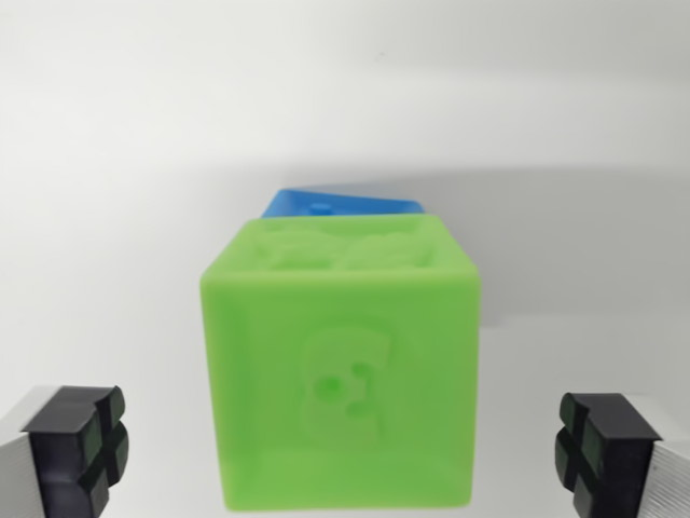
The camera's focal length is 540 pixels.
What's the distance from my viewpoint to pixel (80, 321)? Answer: Approximately 0.222 metres.
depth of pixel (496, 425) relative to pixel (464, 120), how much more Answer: Approximately 0.036 metres.
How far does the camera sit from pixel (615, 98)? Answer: Approximately 0.196 metres.
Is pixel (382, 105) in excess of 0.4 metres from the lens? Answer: No.
